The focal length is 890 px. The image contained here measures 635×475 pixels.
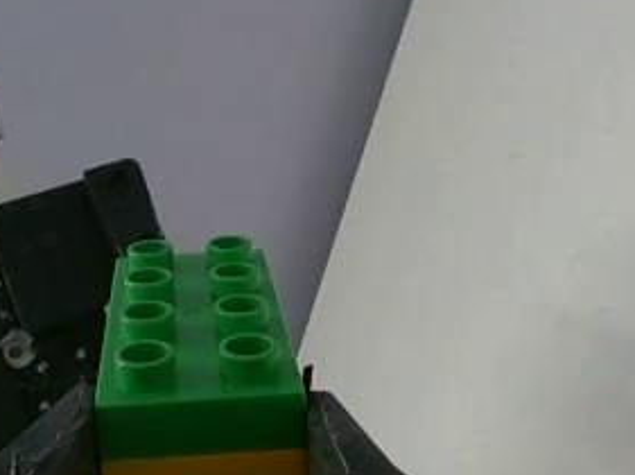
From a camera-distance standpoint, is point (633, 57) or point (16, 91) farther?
point (16, 91)

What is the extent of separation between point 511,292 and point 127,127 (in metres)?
0.354

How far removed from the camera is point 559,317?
56.9 centimetres

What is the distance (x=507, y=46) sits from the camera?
66.3cm

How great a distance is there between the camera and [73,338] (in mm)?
316

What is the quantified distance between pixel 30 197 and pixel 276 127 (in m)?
0.503

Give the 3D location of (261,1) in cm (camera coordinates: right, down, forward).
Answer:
(-5.0, -20.2, 77.6)

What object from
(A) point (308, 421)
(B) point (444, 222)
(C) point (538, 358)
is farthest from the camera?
(B) point (444, 222)

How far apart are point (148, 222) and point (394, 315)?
426 millimetres

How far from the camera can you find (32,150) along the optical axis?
73.1 cm

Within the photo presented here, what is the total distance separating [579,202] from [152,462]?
48.3 centimetres

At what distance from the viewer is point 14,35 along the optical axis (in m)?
0.699

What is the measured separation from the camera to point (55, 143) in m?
0.737

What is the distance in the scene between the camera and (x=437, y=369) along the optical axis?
0.663 metres

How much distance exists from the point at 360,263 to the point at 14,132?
313 mm

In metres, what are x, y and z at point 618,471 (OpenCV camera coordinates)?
(0.169, 0.132, 0.507)

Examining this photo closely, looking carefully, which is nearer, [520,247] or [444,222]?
[520,247]

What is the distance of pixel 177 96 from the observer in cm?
77.0

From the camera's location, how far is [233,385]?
5.25 inches

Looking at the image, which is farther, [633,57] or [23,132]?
[23,132]

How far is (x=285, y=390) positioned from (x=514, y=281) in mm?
498

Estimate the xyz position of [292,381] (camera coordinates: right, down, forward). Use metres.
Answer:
(-0.004, 0.022, 0.135)

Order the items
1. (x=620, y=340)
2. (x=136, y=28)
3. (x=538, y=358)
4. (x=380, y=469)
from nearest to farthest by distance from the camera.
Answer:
(x=380, y=469)
(x=620, y=340)
(x=538, y=358)
(x=136, y=28)
